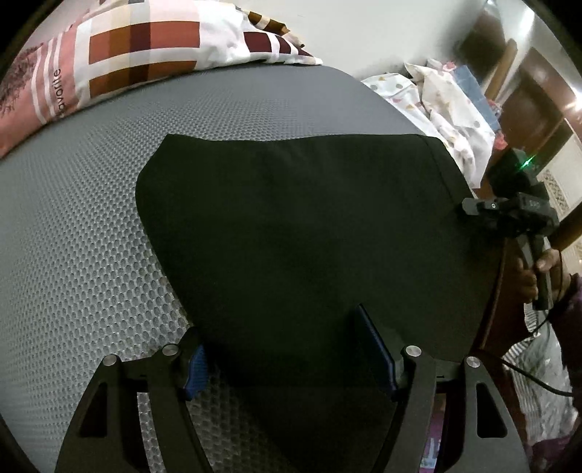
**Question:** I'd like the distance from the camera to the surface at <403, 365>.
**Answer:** 2.7 in

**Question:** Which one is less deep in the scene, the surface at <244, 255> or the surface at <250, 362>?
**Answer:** the surface at <250, 362>

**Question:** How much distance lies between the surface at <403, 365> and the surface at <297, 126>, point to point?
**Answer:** 10.2 in

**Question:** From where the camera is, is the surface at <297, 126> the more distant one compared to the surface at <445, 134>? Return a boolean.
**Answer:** false

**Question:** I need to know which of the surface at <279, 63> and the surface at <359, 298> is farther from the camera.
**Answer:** the surface at <279, 63>

